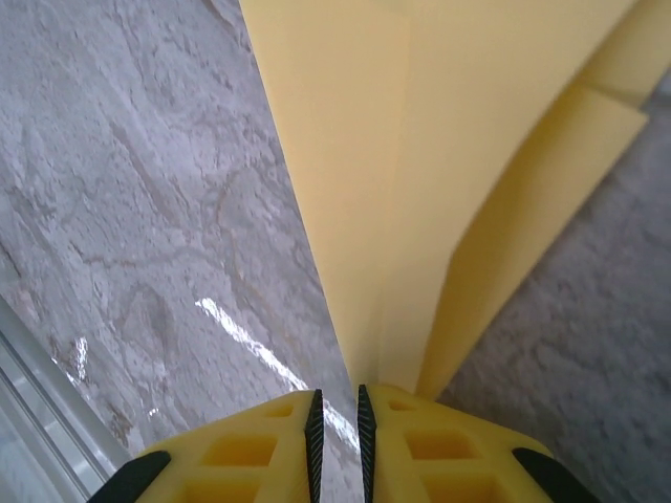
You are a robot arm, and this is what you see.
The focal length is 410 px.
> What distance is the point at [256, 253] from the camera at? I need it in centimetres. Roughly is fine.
11
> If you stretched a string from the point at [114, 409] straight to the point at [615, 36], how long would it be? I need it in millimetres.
206
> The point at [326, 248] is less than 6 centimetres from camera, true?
nope
